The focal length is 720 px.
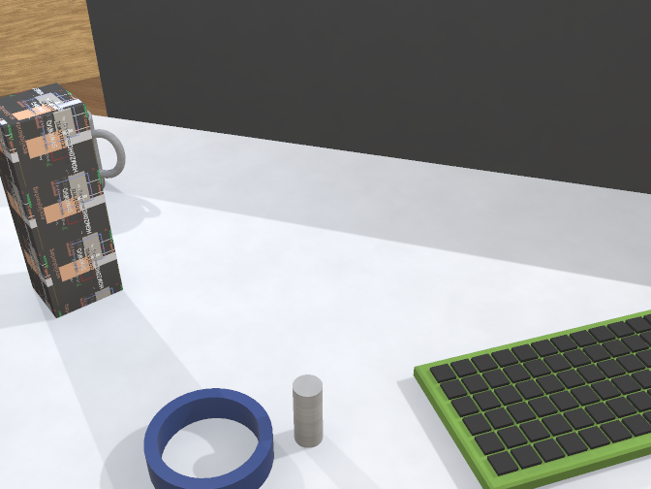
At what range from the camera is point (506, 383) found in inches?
23.15

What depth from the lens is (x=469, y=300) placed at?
700 mm

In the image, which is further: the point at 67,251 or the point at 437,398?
the point at 67,251

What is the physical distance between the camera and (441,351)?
2.105 ft

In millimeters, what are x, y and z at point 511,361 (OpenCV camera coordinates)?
(154, 97, 608)

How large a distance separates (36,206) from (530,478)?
45.1cm

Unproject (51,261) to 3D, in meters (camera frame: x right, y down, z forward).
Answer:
(-0.249, 0.015, 0.643)

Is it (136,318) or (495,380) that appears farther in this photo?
(136,318)

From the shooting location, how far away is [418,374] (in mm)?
602

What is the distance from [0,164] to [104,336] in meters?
0.178

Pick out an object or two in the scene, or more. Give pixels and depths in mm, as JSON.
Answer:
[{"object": "cylinder", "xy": [307, 410], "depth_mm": 529}, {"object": "box", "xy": [54, 195], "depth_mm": 616}]

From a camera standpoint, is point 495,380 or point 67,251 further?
point 67,251

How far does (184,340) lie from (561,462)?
0.331m

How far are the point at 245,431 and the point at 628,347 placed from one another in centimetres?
33.2

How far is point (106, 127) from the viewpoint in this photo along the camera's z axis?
101.7 centimetres

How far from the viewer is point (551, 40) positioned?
95.8 cm

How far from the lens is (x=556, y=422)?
554mm

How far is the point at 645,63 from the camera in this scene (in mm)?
940
